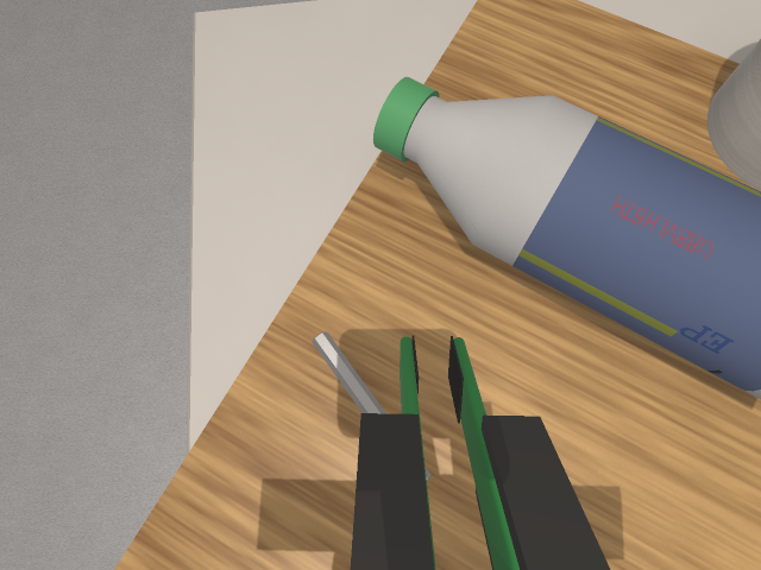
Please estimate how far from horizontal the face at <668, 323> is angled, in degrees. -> 72
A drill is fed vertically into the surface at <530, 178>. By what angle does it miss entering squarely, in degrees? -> 30
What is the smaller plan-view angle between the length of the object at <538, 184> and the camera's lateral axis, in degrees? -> 32
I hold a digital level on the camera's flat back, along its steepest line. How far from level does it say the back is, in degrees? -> 18
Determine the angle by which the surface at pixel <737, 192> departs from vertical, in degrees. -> 64
